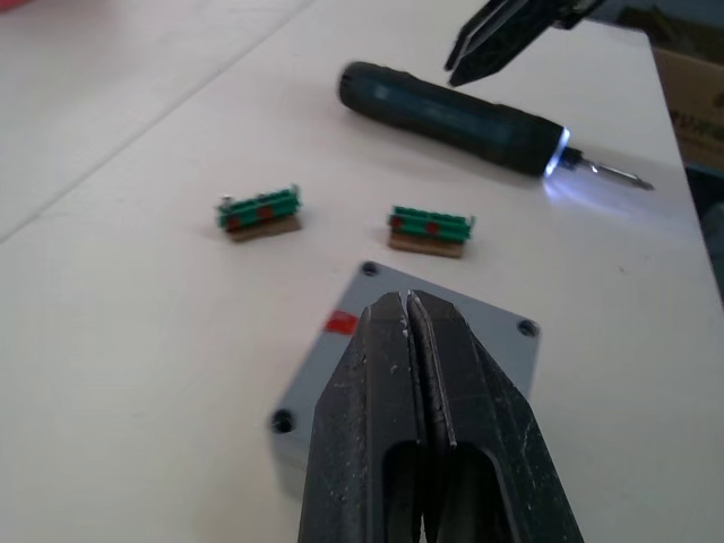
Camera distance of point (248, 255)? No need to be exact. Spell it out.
Ten inches.
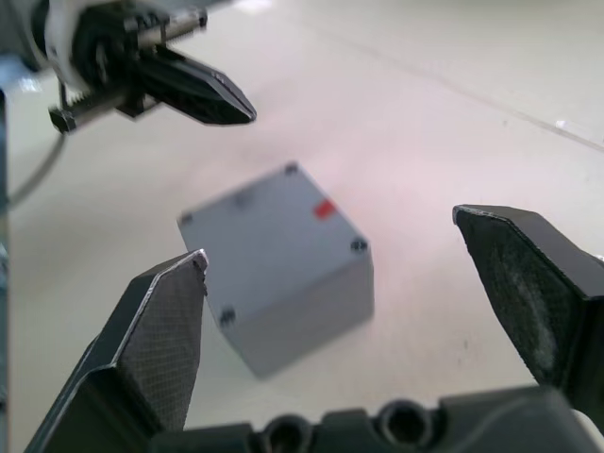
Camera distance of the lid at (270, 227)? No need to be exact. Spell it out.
Seven inches.
